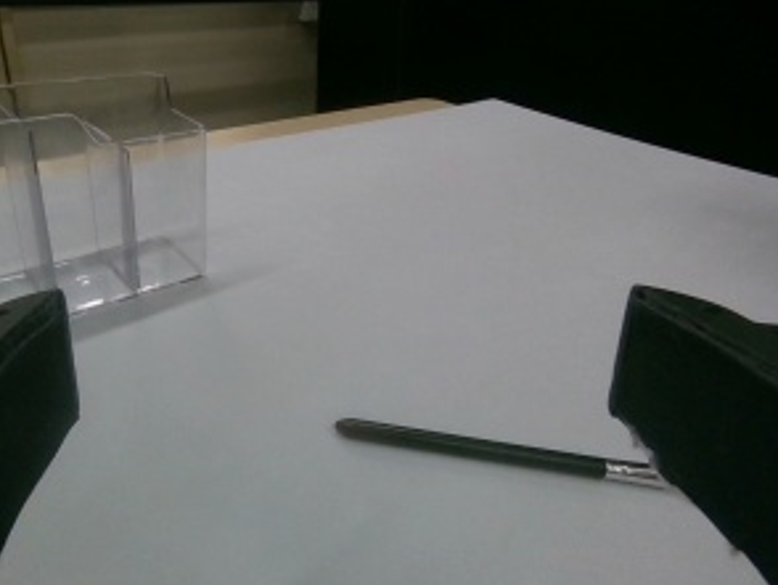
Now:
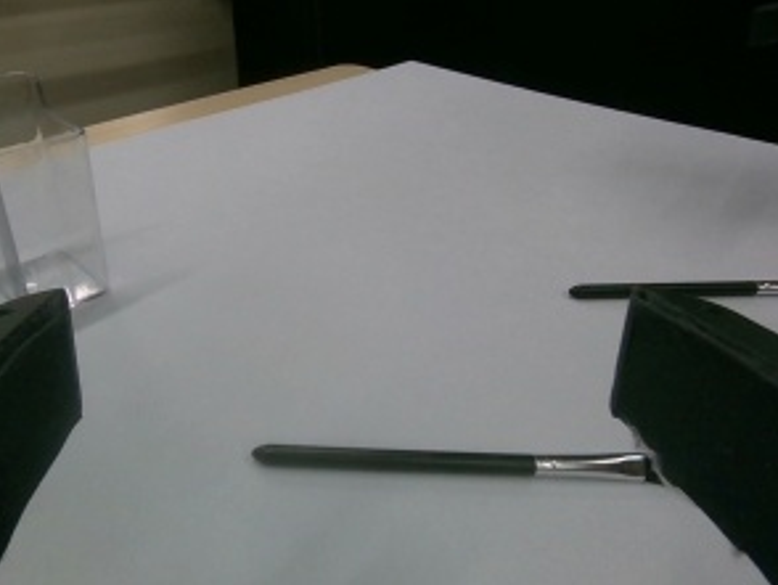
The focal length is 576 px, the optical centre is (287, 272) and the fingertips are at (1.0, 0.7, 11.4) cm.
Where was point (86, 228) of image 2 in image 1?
[193, 219]
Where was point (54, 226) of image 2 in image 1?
[164, 214]
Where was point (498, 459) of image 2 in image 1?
[570, 458]
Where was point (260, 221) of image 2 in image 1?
[345, 228]
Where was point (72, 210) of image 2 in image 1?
[184, 201]
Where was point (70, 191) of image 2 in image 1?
[186, 182]
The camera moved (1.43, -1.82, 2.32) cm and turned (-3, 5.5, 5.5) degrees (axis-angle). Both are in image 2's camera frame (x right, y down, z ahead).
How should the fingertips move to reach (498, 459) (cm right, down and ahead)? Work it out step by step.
Match in image 1: (570, 458)
Lens distortion: small
Without the rotation = (570, 458) rotated by (3, -5.5, -5.5) degrees = (515, 395)
Parallax in y = 395 − 459 = -64 px
Pixels from centre = 395 − 272 = 123 px
Depth = (focal length × move down − pixels from centre × move ahead) / parallax = (576 × (-1.82) − 123 × 2.32) / (-64) = (-1048.32 − 285.36) / (-64) = -1333.68 / (-64) = 20.8 cm
Right of the camera = (x − centre x) × depth / focal length = (498 − 287) × 20.8 / 576 = 7.6 cm
Down from the camera = (y − centre y) × depth / focal length = (459 − 272) × 20.8 / 576 = 6.8 cm
Offset = (right, down, depth) − fingertips = (7.6, 6.8, 20.8) − (1.0, 0.7, 11.4) = (6.6, 6.1, 9.4) cm
Between the fingers? no
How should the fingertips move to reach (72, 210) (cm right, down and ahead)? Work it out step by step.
Match in image 1: (184, 201)
Lens distortion: small
Without the rotation = (184, 201) rotated by (3, -5.5, -5.5) degrees = (117, 181)
Parallax in x = 117 − 72 = 45 px
Pixels from centre = 117 − 287 = -170 px
Depth = (focal length × move right − pixels from centre × move ahead) / parallax = (576 × 1.43 − (-170) × 2.32) / 45 = (823.68 − (-394.4)) / 45 = 1218.08 / 45 = 27.1 cm
Right of the camera = (x − centre x) × depth / focal length = (72 − 287) × 27.1 / 576 = -10.1 cm
Down from the camera = (y − centre y) × depth / focal length = (210 − 272) × 27.1 / 576 = -2.9 cm
Offset = (right, down, depth) − fingertips = (-10.1, -2.9, 27.1) − (1.0, 0.7, 11.4) = (-11.1, -3.6, 15.7) cm
Between the fingers? no
